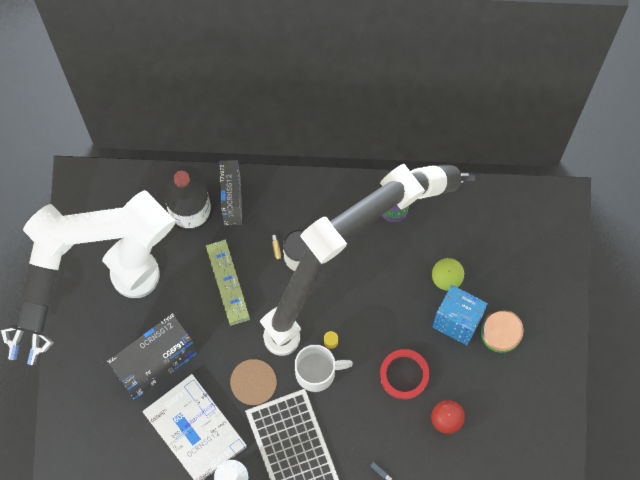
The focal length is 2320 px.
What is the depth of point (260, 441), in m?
4.722
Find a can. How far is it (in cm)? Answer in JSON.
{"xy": [502, 331], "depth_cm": 474.5}
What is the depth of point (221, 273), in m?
4.763
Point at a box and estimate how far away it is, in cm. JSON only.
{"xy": [153, 356], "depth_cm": 456.5}
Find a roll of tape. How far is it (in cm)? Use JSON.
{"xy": [418, 360], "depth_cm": 474.5}
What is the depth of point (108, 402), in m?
4.752
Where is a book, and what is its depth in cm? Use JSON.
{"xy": [194, 428], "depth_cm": 470.6}
